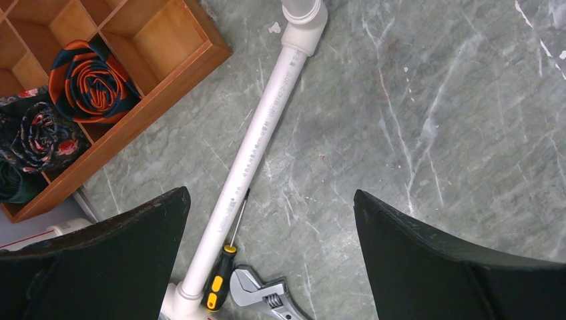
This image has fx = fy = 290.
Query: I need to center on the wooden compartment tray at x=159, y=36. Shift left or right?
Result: left
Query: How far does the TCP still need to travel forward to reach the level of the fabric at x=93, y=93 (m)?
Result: 0.166
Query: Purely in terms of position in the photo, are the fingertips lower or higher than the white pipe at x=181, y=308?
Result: higher
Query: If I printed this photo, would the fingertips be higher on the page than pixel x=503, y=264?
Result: yes
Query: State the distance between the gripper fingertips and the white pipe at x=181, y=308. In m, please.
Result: 0.273
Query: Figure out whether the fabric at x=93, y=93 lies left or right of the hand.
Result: left
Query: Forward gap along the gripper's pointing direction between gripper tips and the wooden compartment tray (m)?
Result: 0.229
